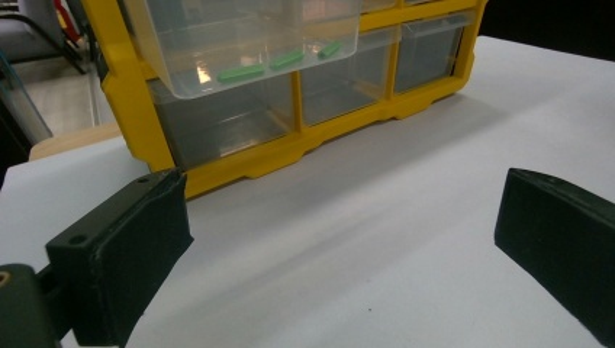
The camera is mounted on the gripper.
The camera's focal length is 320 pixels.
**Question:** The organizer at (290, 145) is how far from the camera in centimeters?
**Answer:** 30.0 cm.

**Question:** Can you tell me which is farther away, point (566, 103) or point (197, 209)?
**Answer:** Point (566, 103).

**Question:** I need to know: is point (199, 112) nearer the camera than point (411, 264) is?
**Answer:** No.

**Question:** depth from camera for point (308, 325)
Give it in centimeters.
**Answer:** 18.1 cm.

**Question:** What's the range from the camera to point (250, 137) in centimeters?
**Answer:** 28.6 cm.

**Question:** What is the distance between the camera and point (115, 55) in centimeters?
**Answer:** 19.2 cm.

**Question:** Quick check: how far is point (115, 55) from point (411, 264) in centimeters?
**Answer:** 23.2 cm.

